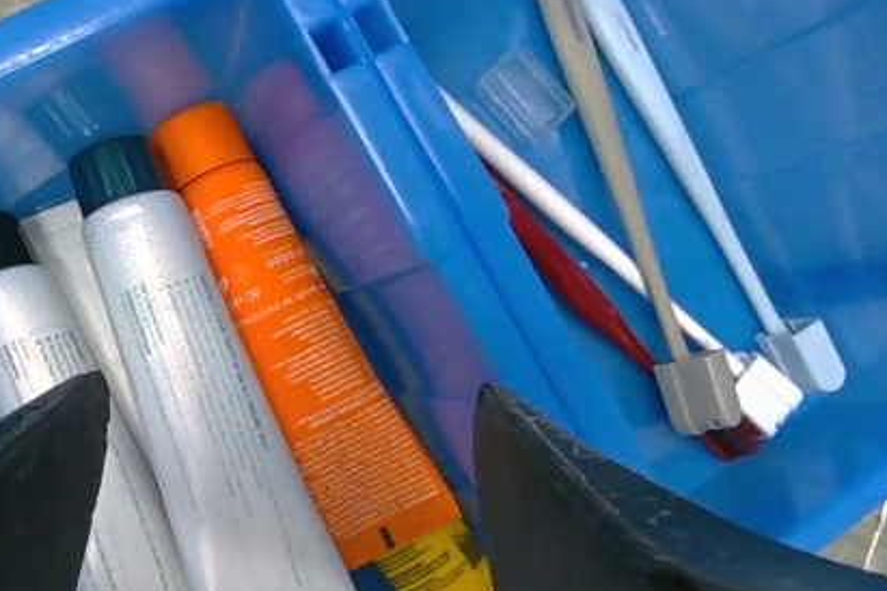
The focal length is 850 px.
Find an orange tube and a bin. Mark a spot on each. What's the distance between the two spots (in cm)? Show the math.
Orange tube: at (385, 503), depth ≈ 25.7 cm
Bin: at (836, 83), depth ≈ 25.3 cm
Difference in the image plane ≈ 18.7 cm
Depth difference = 25.7 − 25.3 = 0.4 cm
Distance = √(difference in the image plane² + depth difference²) = √(18.7² + 0.4²) = 18.7 cm
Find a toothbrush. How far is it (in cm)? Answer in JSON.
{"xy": [797, 346], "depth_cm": 30.4}
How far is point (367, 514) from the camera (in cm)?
25.7
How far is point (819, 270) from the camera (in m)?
0.297
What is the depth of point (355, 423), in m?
0.254
